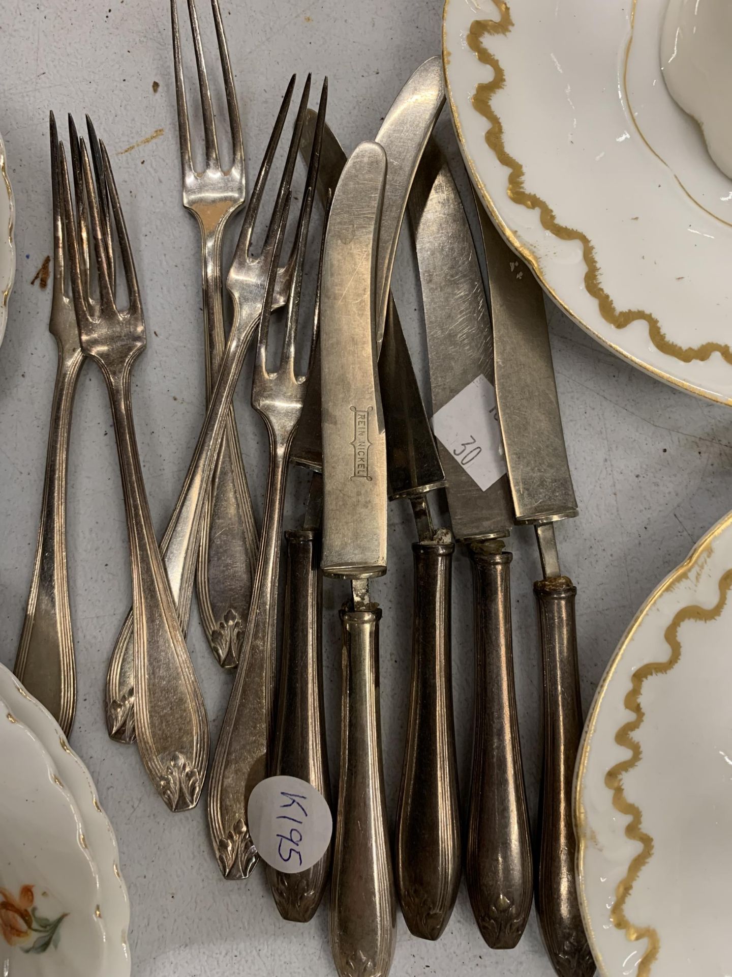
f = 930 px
Would a ruler show the white round sticker as wider than 1 cm? Yes or no?

Yes.

Hey, how wide's the white rectangular label, in centimetres?

About 1.7 cm.

Estimate the physical length of the knife handle at column 498, row 764 from the picture. Use centimetres.

About 9.8 cm.

If I'm looking through this camera, how far away is the fork tine at column 302, row 236, in centimetres?

About 25.5 cm.

